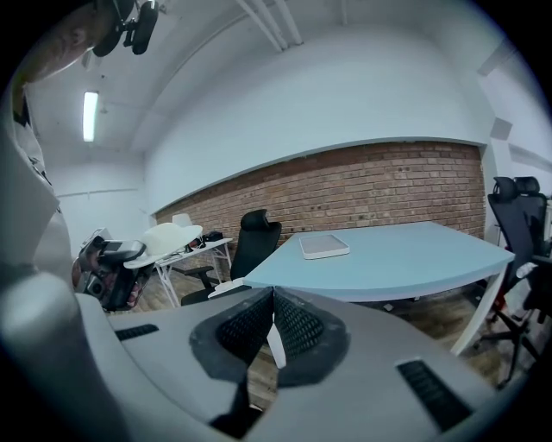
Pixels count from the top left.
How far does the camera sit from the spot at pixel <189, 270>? 915 millimeters
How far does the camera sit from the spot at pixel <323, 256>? 572 millimeters
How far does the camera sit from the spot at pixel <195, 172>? 1488 millimeters
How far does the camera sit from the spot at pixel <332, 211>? 1069 millimeters
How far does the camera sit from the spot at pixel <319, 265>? 522 millimeters
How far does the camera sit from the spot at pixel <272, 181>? 1247 millimeters
